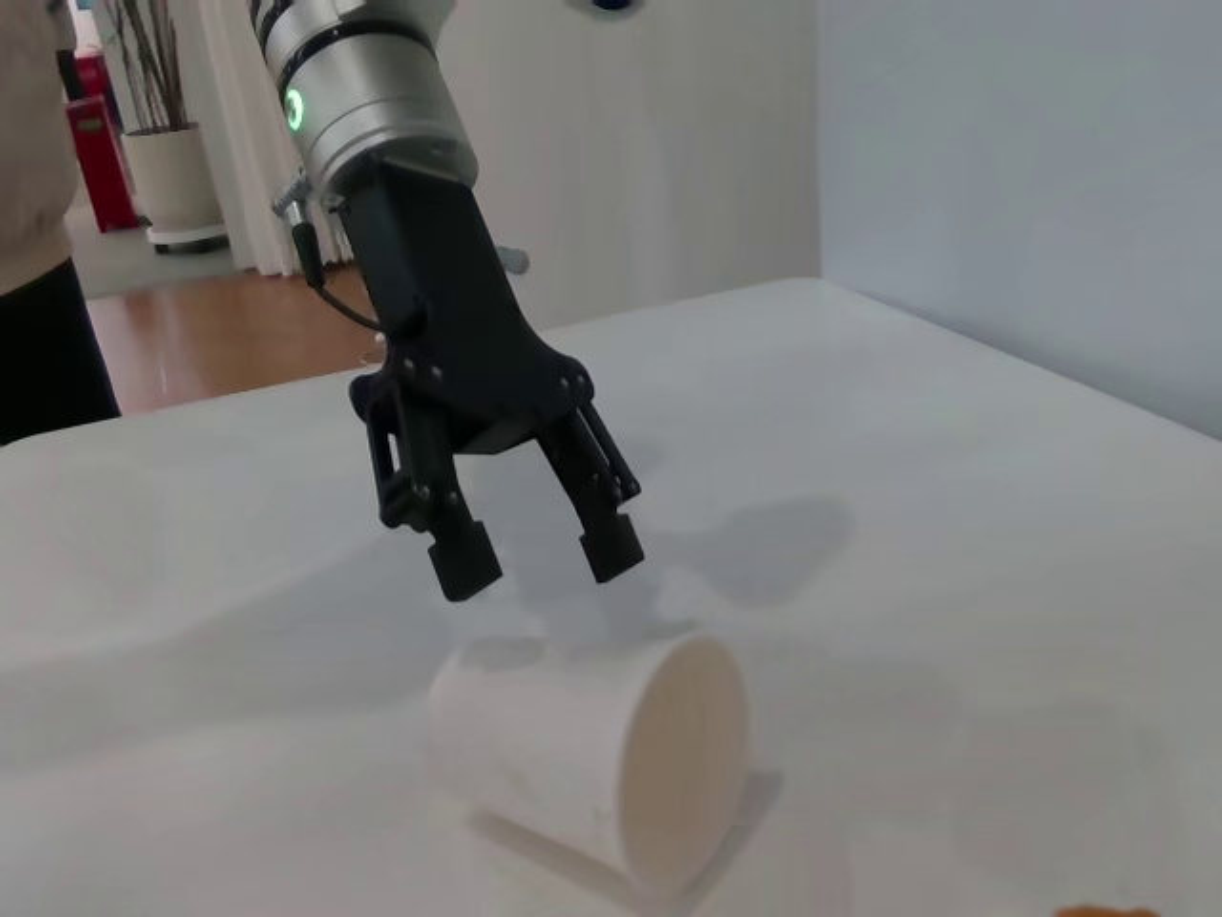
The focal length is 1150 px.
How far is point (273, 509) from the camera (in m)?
0.609
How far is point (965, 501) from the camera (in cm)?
54.5
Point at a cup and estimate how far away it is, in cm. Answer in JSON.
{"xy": [594, 755], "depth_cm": 31.4}
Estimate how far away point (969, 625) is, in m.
0.453
